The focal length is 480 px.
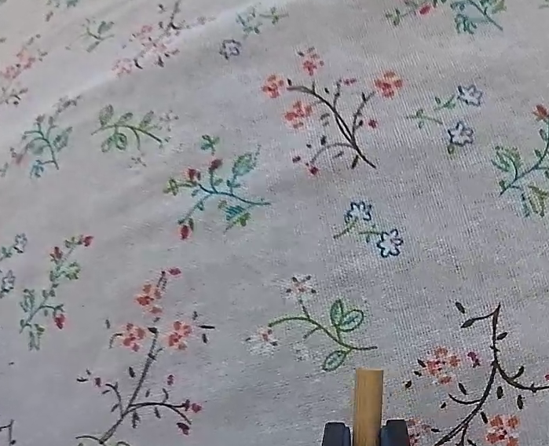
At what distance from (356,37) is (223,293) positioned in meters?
0.114

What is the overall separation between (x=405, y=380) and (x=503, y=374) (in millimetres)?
30

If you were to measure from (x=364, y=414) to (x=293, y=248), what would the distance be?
0.069 meters

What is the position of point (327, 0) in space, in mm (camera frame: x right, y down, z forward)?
(19, -100, 199)

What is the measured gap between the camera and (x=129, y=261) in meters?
0.183

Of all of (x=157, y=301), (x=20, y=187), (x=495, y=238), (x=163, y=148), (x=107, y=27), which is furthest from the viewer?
(x=107, y=27)

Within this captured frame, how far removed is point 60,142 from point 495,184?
0.636 ft

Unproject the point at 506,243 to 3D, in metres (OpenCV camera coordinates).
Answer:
(0.073, 0.005, 0.142)

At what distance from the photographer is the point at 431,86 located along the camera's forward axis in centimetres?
16.9

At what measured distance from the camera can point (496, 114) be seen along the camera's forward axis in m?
0.157

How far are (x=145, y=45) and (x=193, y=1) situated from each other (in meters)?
0.033

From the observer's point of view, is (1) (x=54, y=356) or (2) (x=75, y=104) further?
(2) (x=75, y=104)

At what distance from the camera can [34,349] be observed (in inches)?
7.30

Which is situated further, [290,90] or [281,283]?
[290,90]

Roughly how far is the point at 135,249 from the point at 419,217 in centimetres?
10.6

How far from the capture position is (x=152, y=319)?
17.1 cm

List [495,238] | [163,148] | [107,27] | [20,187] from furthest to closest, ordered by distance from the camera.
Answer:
1. [107,27]
2. [20,187]
3. [163,148]
4. [495,238]

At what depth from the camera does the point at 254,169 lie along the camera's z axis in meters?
0.178

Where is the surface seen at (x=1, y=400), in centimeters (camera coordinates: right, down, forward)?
(-12.8, 7.2, 18.4)

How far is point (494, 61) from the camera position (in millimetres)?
165

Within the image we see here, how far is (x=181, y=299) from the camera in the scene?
170mm

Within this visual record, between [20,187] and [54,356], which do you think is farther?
[20,187]

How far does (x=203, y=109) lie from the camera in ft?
0.644
